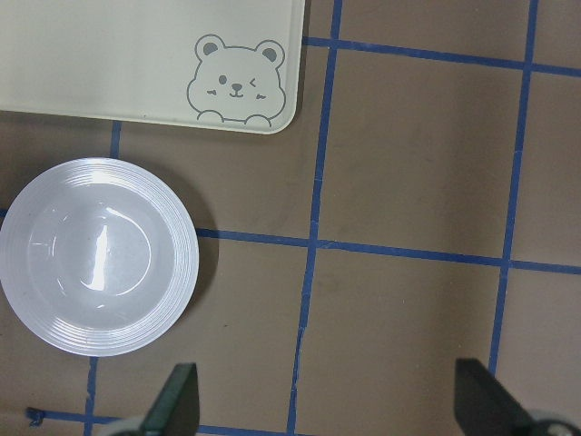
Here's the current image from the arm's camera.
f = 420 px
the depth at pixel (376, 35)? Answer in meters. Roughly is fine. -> Around 0.50 meters
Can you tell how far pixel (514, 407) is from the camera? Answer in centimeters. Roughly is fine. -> Around 11 centimeters
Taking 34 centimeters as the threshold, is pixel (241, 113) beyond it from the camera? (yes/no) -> Yes
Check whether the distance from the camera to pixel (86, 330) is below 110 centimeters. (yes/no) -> Yes
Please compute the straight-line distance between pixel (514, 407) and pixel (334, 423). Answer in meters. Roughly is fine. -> Around 0.45 meters
